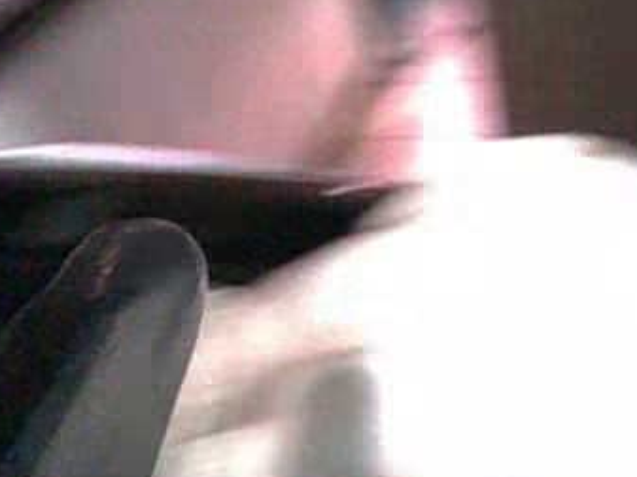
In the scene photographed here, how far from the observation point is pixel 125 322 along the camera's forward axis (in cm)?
7.7

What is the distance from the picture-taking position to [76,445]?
0.069m

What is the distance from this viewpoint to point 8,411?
0.215 ft

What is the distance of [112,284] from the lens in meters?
0.081

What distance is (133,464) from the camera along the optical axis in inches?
3.26

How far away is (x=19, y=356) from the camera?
7.1 cm
